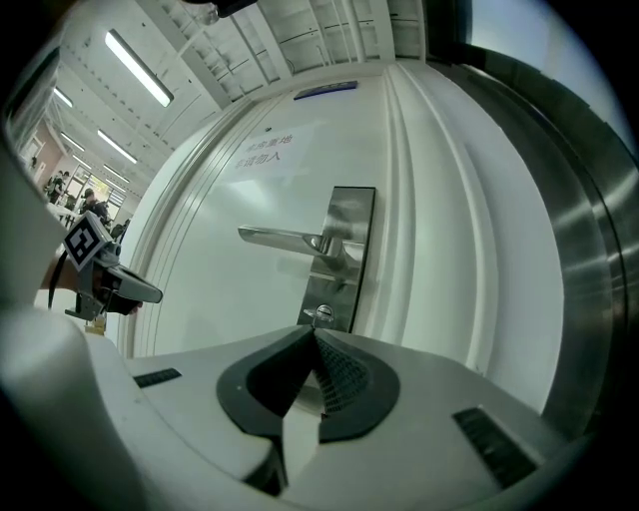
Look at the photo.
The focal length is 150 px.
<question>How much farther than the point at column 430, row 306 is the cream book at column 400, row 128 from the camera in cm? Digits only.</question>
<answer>Not found</answer>
<question>Any lock plate in view? (yes/no)</question>
<answer>Yes</answer>
<question>What is the depth value of the point at column 404, row 248 in cm? Digits only.</question>
<answer>15.2</answer>
<question>Could you estimate how far the handle is from the camera in cm? Digits only.</question>
<answer>16.1</answer>
